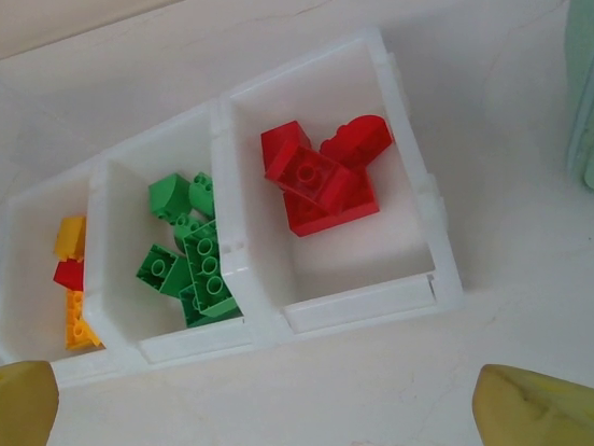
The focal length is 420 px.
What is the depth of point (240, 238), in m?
0.265
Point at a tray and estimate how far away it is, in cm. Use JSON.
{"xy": [358, 303], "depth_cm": 25.4}
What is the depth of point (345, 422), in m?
0.276
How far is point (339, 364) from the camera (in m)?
0.290
